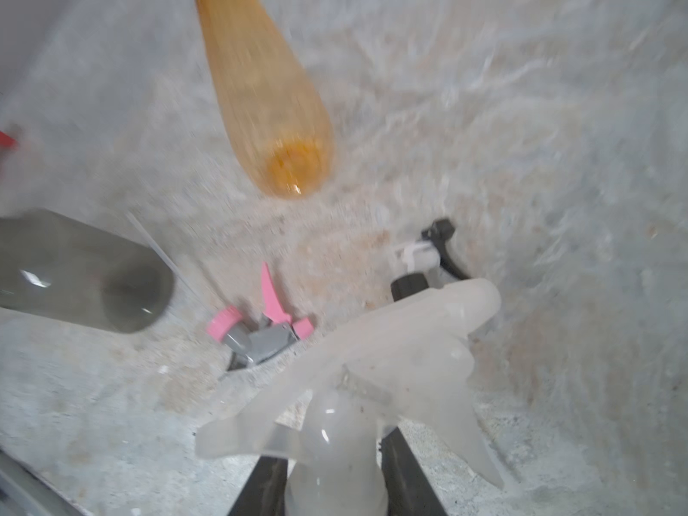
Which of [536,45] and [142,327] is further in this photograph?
[536,45]

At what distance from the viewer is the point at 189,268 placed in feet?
0.970

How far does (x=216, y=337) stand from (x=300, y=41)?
0.341 meters

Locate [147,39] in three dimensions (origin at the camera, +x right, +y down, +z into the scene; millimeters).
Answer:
(-272, -280, 406)

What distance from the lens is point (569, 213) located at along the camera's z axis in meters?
0.266

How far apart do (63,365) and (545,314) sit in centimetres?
45.9

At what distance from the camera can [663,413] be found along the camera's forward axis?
21.4 cm

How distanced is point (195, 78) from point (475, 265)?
39.2cm

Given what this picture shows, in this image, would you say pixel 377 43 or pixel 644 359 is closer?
pixel 644 359

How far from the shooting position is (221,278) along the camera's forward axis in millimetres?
288

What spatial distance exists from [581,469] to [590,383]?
2.29 inches

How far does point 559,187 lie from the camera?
0.275 meters

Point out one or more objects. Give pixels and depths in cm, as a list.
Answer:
- pink-and-grey nozzle [263,330]: 25.0 cm

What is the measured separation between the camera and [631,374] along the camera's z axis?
0.733 feet

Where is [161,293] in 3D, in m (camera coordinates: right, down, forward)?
(-0.178, 0.032, 0.274)

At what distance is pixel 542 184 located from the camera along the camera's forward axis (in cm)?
27.8

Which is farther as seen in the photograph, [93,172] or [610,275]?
[93,172]

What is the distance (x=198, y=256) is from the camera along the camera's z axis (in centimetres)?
29.9
